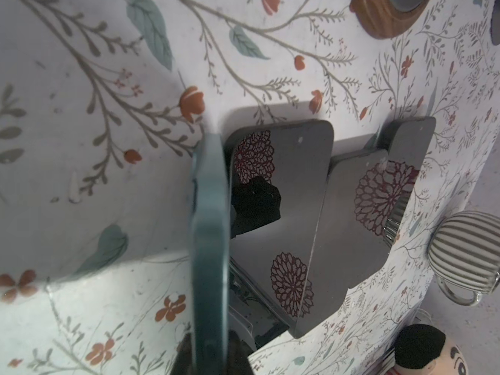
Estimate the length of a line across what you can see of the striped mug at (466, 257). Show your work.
True span: about 12.9 cm
Edges: (445, 294), (492, 215)
Span in pixels = sqrt((492 - 445)^2 + (294 - 215)^2) = 92 px
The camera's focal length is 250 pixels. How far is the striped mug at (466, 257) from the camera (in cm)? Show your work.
Depth = focal length * true span / span in pixels = 250 * 12.9 / 92 = 35.1 cm
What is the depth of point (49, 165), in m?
0.081
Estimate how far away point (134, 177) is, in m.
0.098
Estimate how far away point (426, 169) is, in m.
0.271
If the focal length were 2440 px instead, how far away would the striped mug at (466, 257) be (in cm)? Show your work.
Depth = focal length * true span / span in pixels = 2440 * 12.9 / 92 = 342.1 cm
